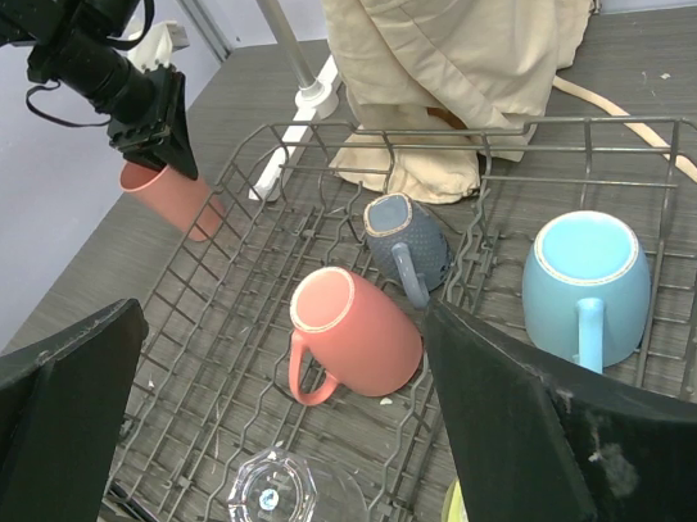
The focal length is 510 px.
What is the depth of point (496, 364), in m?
0.096
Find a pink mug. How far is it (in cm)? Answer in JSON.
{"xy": [367, 346], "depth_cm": 37.9}
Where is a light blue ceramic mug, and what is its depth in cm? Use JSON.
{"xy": [587, 284], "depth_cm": 30.2}
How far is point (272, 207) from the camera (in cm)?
65.0
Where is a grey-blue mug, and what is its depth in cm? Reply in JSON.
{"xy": [407, 244], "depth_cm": 42.0}
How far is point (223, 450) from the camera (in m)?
0.480
